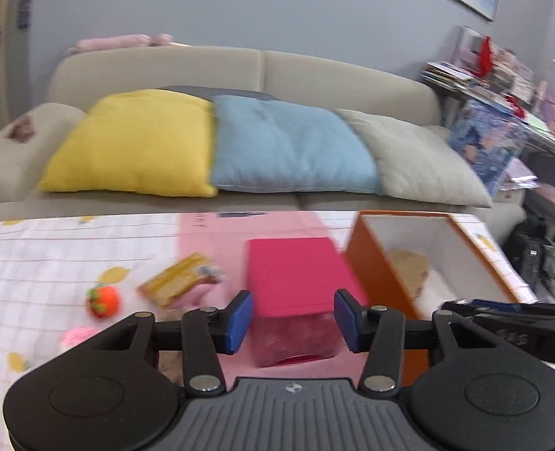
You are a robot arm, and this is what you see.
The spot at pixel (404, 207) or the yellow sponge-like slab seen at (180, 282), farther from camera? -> The spot at pixel (404, 207)
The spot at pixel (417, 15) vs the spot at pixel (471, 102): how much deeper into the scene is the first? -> ~9.5 inches
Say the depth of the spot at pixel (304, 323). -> ~12.4 inches
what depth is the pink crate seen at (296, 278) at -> ~12.8 inches
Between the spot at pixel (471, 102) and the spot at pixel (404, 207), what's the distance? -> ~26.7 inches
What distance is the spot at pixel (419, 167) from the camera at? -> ~28.3 inches
